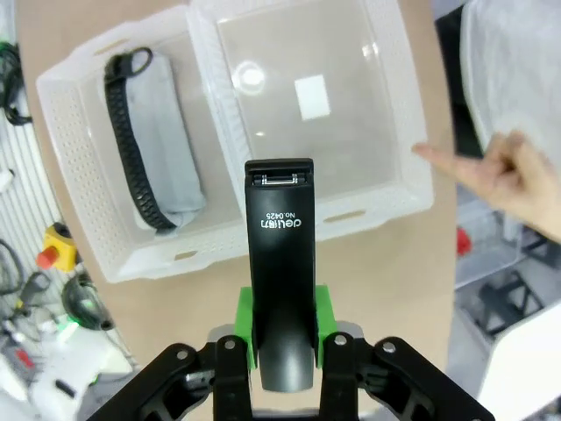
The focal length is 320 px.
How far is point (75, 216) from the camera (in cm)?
42.1
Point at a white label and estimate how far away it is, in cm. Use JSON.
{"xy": [310, 88], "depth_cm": 36.7}
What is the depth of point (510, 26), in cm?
31.6
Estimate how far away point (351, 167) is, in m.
0.404
